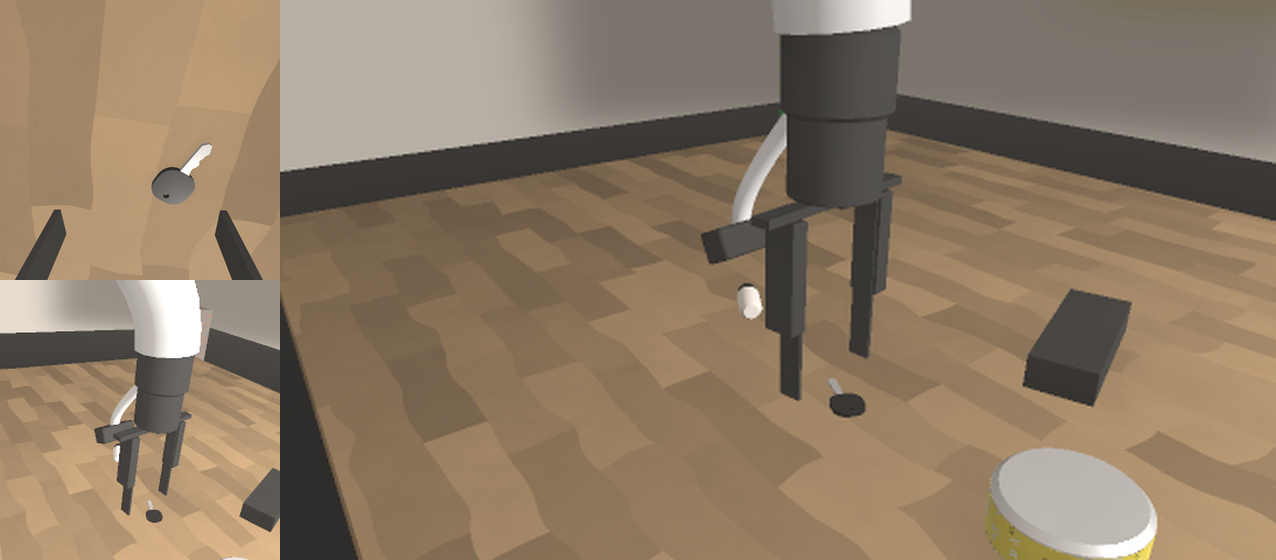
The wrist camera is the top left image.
Query: Estimate depth: the key at (178, 178). (in cm) Write numbers in words.
Result: Twelve centimetres
Query: depth check: the spot at (24, 204) beyond the spot at (79, 139)? Yes or no?
Result: Yes
Query: I need the actual distance from the spot at (273, 109) to the key at (178, 178), not the on-screen one. (in cm) Write numbers in words.
Result: Six centimetres
Query: Is it the case that the spot at (140, 20) is closer to the camera than the spot at (120, 170)? Yes or no?
Result: Yes
